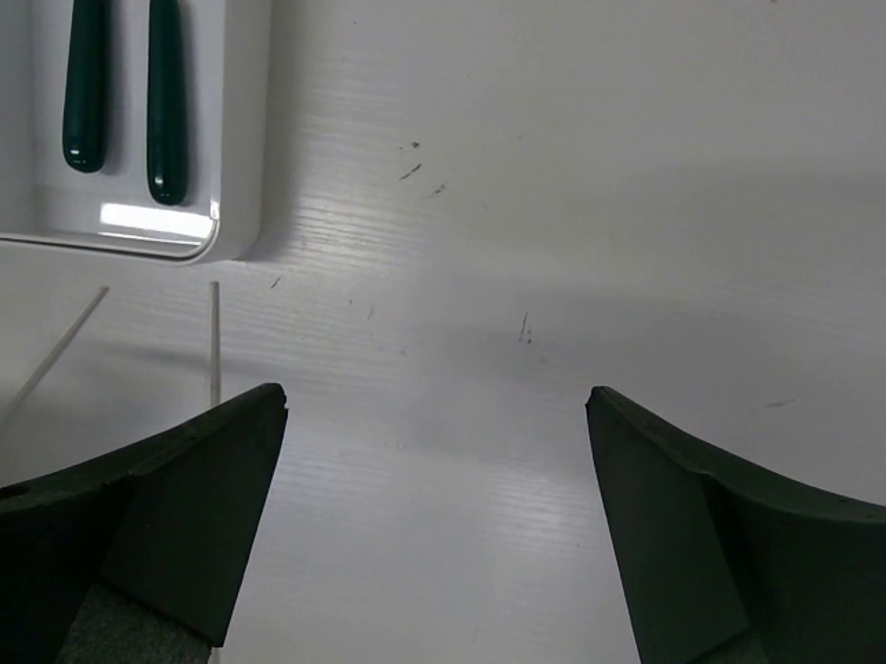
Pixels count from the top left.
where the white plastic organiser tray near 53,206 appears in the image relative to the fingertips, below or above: above
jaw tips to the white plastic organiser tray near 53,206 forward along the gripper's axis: 0.115 m
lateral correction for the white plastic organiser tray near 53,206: left
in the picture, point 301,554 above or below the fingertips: below
